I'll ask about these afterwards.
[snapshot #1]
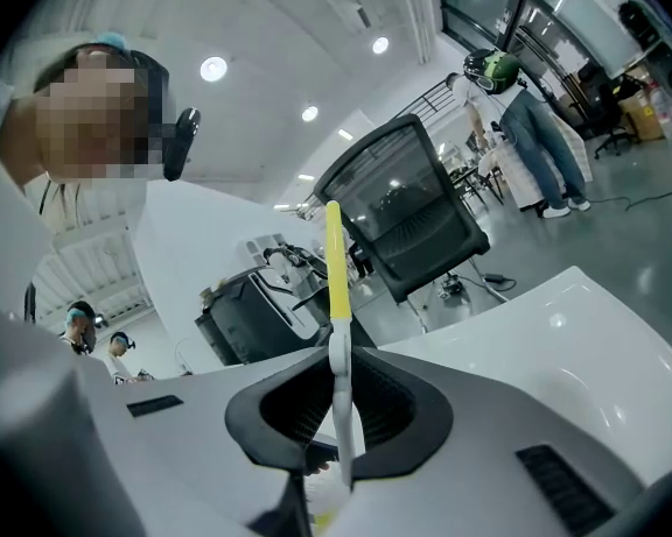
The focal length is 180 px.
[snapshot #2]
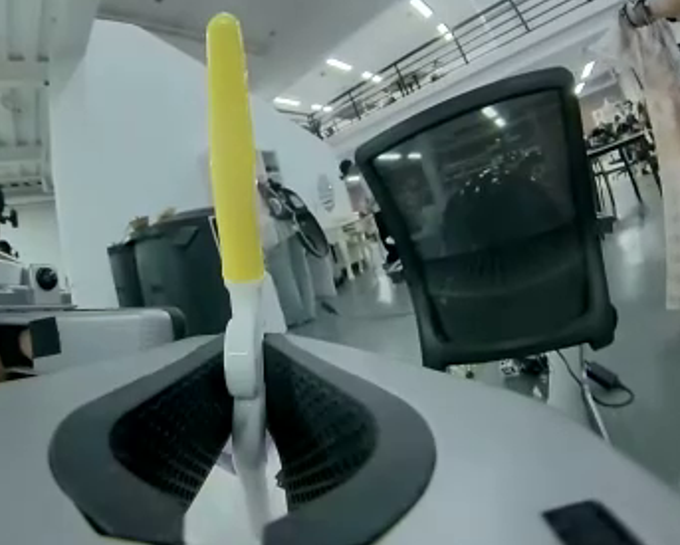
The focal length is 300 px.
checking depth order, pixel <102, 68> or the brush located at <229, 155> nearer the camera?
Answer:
brush located at <229, 155>
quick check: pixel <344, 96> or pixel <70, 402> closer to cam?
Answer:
pixel <70, 402>
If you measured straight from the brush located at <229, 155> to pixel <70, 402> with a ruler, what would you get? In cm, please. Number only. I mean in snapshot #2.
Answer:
8.0
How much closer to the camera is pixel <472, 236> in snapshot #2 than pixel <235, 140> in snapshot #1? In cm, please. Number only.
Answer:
313.7
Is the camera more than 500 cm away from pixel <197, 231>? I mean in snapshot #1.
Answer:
no
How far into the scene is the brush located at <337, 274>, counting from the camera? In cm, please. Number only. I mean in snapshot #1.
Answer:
11.7
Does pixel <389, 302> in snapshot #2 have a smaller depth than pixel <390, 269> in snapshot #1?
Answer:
no
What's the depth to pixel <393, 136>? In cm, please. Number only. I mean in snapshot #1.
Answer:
49.4
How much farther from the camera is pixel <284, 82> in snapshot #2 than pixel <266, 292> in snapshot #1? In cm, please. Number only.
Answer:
417.1
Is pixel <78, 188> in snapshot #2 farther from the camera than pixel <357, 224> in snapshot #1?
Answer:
yes
